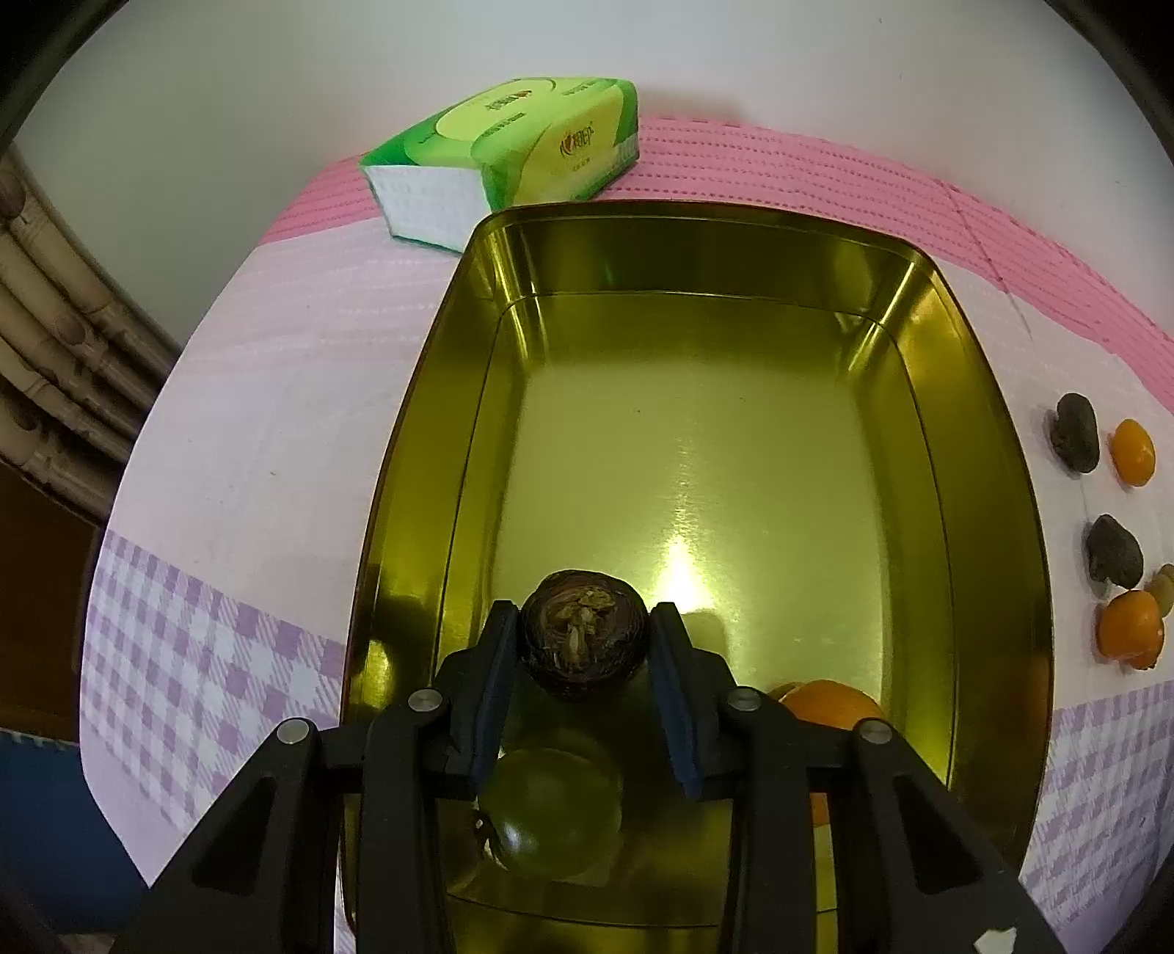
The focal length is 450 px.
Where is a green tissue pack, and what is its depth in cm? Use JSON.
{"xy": [507, 151], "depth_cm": 14.9}
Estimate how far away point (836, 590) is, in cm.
12.5
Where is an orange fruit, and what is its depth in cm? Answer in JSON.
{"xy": [830, 710], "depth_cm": 8.8}
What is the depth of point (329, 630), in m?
0.14
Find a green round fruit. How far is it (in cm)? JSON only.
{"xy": [551, 815], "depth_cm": 8.4}
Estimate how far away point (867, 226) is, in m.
0.20
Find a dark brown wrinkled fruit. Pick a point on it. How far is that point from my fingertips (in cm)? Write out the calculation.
Where the fingertips would meet: at (583, 615), depth ≈ 13.1 cm
Dark brown wrinkled fruit: at (585, 630), depth ≈ 10.7 cm
Forward = object depth − fingertip depth = 10.7 − 13.1 = -2.4 cm
Right of the fingertips ≈ 0.1 cm
Down from the fingertips ≈ -0.3 cm
Distance = √(forward² + right² + down²) = √((-2.4)² + 0.1² + (-0.3)²) = 2.4 cm
